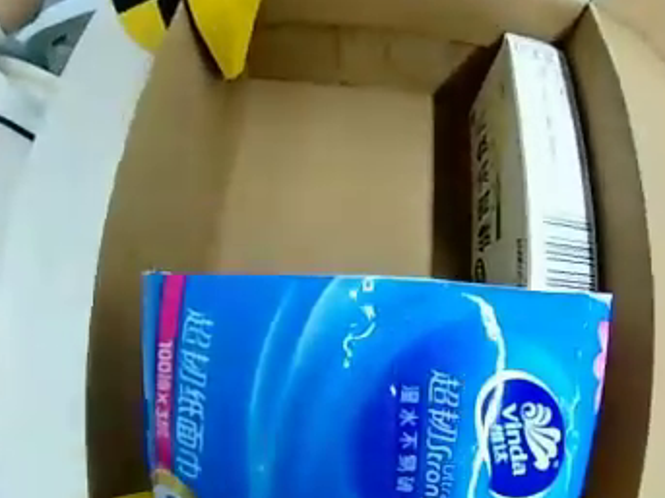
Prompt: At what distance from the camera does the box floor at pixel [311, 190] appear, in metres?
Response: 0.195 metres

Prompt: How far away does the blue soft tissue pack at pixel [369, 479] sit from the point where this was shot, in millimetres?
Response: 57 millimetres

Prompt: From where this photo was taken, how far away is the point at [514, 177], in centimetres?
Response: 13.8 centimetres

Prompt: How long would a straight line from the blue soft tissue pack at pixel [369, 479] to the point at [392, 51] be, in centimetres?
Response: 18.1 centimetres

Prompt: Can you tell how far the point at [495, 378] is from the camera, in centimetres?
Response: 6.1 centimetres

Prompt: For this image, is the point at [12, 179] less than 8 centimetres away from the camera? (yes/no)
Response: no

